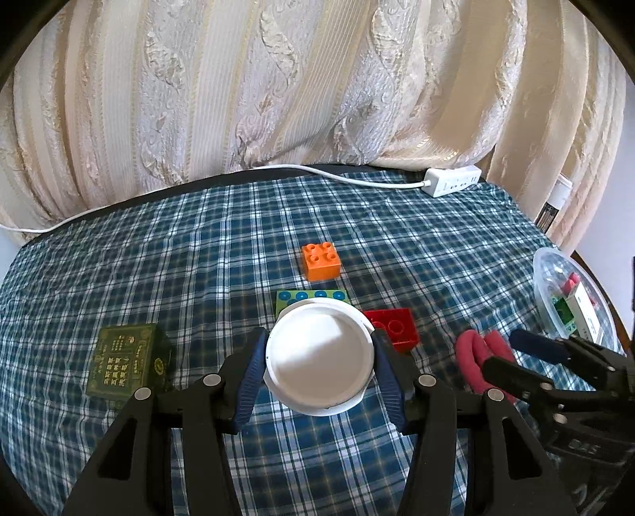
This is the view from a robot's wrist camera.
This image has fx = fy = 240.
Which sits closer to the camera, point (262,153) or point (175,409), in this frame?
point (175,409)
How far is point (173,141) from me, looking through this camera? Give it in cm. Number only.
30.5
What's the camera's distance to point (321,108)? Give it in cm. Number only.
29.7
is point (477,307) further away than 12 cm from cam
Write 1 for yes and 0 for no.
1
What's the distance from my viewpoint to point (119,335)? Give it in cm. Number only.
14.1
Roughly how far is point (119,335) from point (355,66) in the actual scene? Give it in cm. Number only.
38.6
